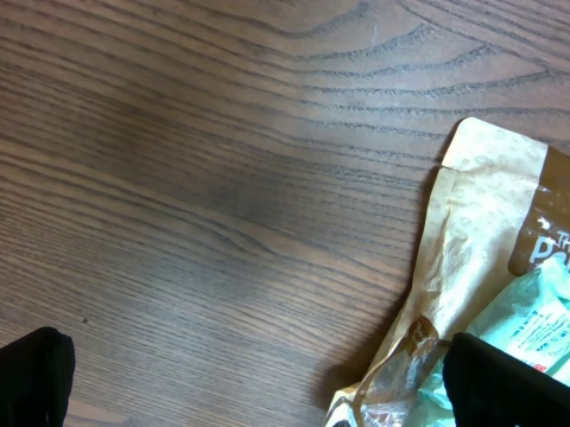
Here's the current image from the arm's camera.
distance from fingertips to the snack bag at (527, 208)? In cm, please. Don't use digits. Seventeen centimetres.
